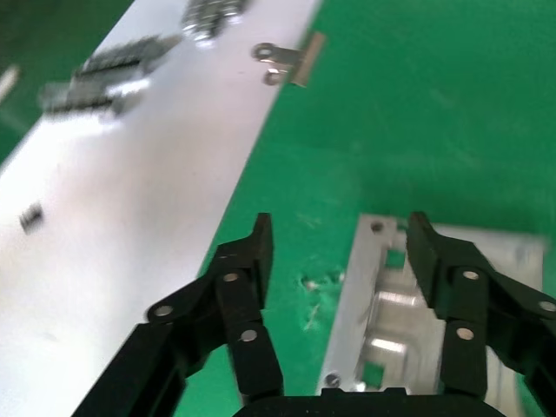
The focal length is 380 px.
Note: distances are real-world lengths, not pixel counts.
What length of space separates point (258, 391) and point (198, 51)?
0.591 metres

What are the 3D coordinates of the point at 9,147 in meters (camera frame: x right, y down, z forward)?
(-0.398, -0.091, 0.601)

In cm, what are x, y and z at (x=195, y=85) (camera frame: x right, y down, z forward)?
(-11.4, -17.3, 54.7)

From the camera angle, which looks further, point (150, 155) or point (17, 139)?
point (17, 139)

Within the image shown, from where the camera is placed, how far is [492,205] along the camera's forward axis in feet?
0.745

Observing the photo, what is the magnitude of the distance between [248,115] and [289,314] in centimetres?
31.4

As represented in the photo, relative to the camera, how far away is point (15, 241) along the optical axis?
48.2 centimetres

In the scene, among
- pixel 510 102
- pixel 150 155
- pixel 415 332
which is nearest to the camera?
pixel 415 332

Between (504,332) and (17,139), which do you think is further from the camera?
(17,139)

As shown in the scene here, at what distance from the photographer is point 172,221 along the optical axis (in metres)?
0.425

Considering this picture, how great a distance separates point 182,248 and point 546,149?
1.092 feet

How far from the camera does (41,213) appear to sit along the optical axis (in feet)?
1.623

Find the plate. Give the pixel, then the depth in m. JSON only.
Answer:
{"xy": [406, 325], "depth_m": 0.204}

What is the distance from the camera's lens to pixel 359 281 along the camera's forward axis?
226mm

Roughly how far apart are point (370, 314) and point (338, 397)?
0.489 feet

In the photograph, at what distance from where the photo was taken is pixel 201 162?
0.462m

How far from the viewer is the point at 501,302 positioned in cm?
10.8

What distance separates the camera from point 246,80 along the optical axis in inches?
20.54
